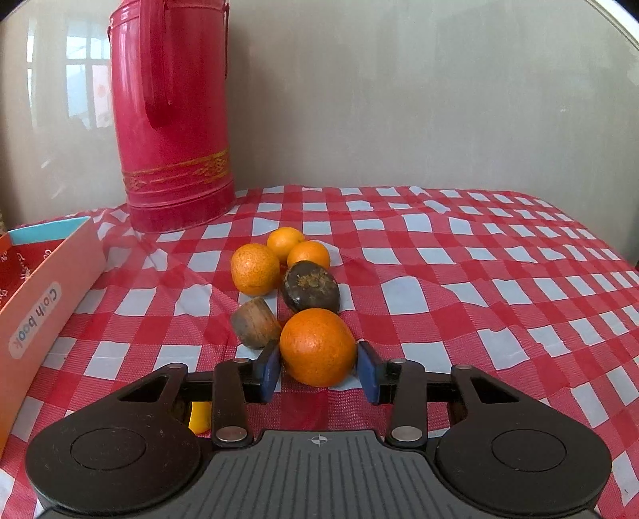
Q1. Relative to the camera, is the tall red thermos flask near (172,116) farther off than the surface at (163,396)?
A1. yes

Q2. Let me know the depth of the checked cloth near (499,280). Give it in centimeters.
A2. 23.5 centimeters

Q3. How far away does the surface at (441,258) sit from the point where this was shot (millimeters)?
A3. 264 millimeters

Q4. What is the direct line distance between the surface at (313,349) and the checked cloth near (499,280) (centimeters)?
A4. 20.0 centimeters

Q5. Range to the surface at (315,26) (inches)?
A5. 12.3 inches

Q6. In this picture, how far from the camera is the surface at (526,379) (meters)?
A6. 0.141 meters

